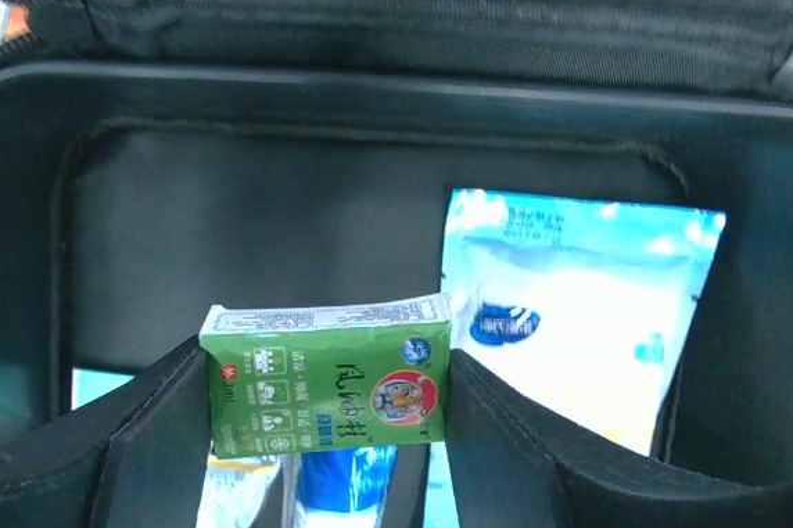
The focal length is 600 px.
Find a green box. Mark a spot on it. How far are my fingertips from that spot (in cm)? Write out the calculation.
Where the fingertips would meet: at (328, 355), depth ≈ 14.9 cm
Green box: at (326, 372), depth ≈ 13.1 cm
Forward = object depth - fingertip depth = 13.1 - 14.9 = -1.8 cm
Right of the fingertips ≈ 0.0 cm
Down from the fingertips ≈ 0.1 cm
Distance = √(forward² + right² + down²) = √((-1.8)² + 0.0² + 0.1²) = 1.8 cm
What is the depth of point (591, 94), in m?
0.143
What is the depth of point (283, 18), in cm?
12.8
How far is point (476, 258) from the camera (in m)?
0.213
